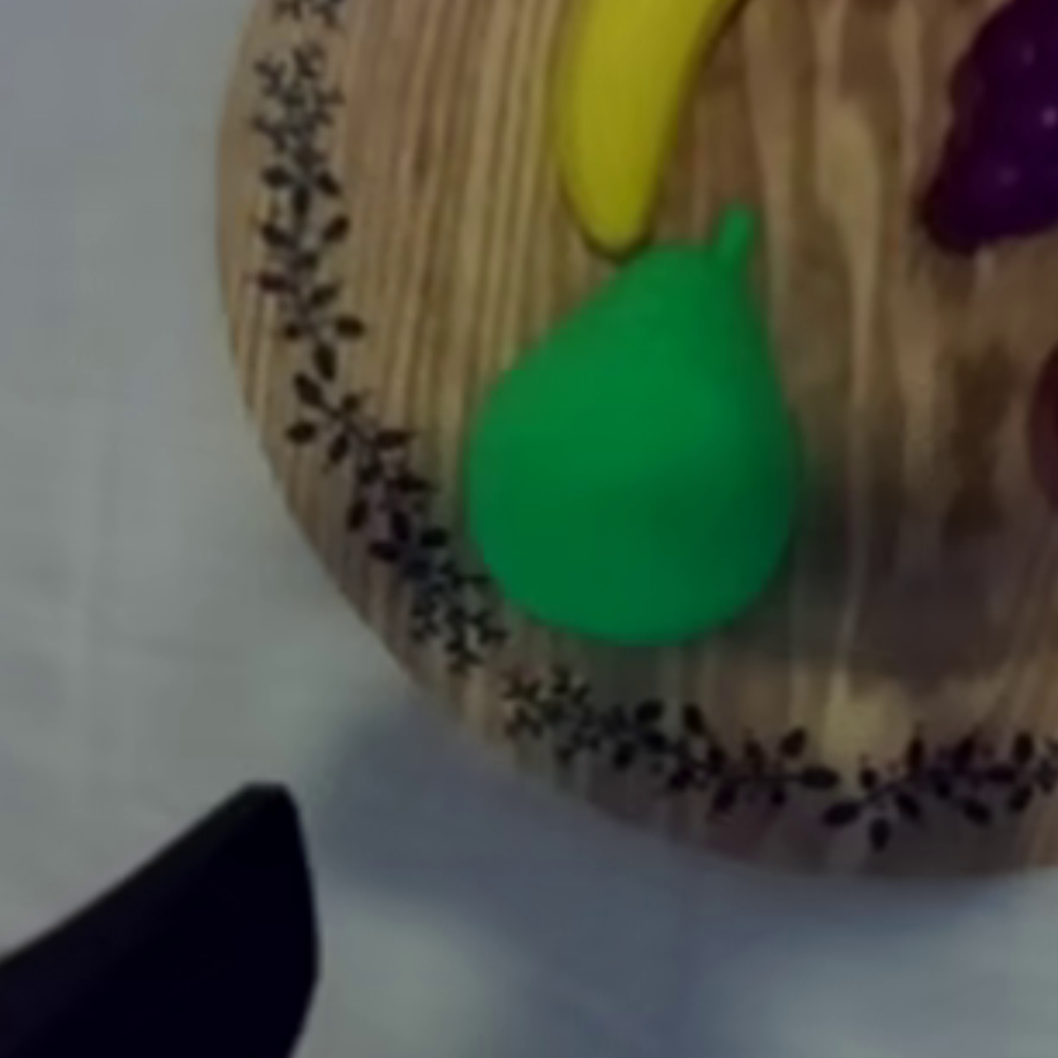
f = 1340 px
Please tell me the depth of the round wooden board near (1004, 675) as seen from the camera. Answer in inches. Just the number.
12.5
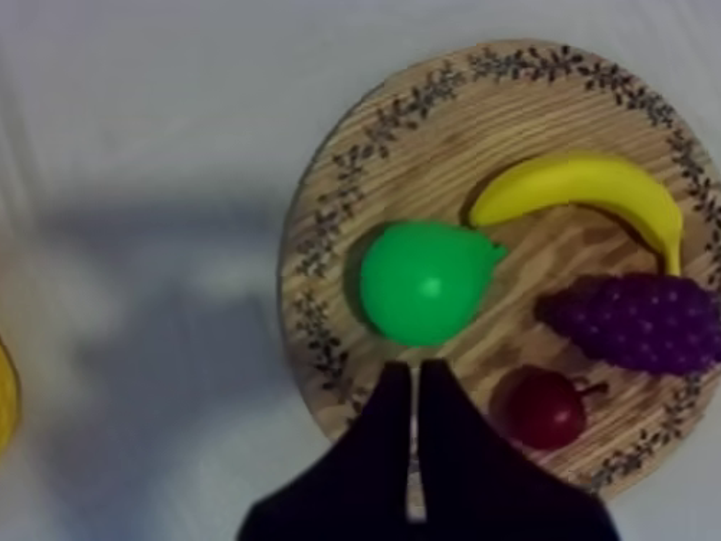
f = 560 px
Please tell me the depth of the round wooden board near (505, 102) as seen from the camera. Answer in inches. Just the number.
13.6
